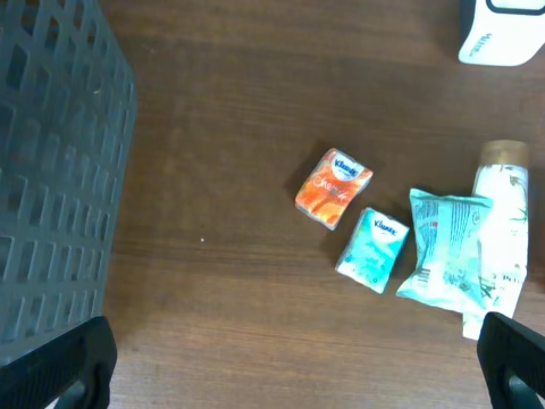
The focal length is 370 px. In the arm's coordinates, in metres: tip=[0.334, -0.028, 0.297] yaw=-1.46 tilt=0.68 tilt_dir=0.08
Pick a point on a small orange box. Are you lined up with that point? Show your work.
Small orange box: pixel (337, 181)
Spot straight below the gripper: (290, 300)
Gap right in the image ≈ 0.048 m
Gap up in the image ≈ 0.125 m
Image right, in the arm's axes = (cos(yaw), sin(yaw)) = (cos(-1.46), sin(-1.46)) = (0.111, -0.994)
Image up, in the arm's axes = (-sin(yaw), cos(yaw)) = (0.994, 0.111)
Move = gap right × image right + gap up × image up = 0.048 × (0.111, -0.994) + 0.125 × (0.994, 0.111) = (0.130, -0.034) m
Target = tip + move = (0.334, -0.028) + (0.130, -0.034) = (0.464, -0.062) m
Distance to move = √(0.130² + (-0.034)²) = 0.134 m
Lined up (within 0.02 m)? 0.134 ≥ 0.02, so no
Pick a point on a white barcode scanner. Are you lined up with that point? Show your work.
White barcode scanner: pixel (506, 26)
Spot straight below the gripper: (290, 300)
Gap right in the image ≈ 0.233 m
Gap up in the image ≈ 0.295 m
Image right, in the arm's axes = (cos(yaw), sin(yaw)) = (cos(-1.46), sin(-1.46)) = (0.111, -0.994)
Image up, in the arm's axes = (-sin(yaw), cos(yaw)) = (0.994, 0.111)
Move = gap right × image right + gap up × image up = 0.233 × (0.111, -0.994) + 0.295 × (0.994, 0.111) = (0.319, -0.199) m
Target = tip + move = (0.334, -0.028) + (0.319, -0.199) = (0.653, -0.227) m
Distance to move = √(0.319² + (-0.199)²) = 0.376 m
Lined up (within 0.02 m)? 0.376 ≥ 0.02, so no
